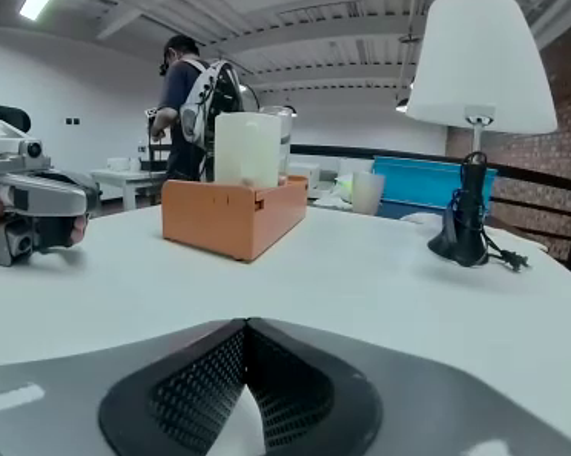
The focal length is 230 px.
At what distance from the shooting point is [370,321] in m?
0.181

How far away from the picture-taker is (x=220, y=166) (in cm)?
26.9

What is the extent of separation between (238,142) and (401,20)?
376.4cm

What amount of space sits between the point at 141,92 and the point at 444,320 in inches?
187.40

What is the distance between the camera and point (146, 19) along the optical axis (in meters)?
2.272

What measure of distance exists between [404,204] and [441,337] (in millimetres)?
663

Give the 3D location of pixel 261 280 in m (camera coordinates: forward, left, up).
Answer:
(0.228, 0.023, -0.052)

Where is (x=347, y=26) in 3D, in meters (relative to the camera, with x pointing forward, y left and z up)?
(2.627, -1.006, 2.815)

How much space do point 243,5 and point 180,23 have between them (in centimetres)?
151.3

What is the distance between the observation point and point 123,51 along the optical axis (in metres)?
2.591

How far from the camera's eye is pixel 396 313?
192mm

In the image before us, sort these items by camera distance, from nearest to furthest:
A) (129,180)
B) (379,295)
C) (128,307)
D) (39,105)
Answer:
(128,307), (379,295), (129,180), (39,105)

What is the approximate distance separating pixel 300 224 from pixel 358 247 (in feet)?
0.404

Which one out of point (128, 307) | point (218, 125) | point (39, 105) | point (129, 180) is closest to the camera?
point (128, 307)

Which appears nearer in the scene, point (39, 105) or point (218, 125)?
point (218, 125)

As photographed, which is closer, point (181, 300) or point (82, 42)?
point (181, 300)

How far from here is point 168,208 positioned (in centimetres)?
27.9

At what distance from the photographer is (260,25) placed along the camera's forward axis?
290.8 cm

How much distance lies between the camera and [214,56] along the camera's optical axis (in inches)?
136.29

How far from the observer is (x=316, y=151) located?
1780mm

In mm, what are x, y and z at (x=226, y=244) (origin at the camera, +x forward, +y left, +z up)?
(260, 67, -20)

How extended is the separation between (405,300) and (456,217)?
0.189 metres

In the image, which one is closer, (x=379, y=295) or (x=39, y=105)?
(x=379, y=295)
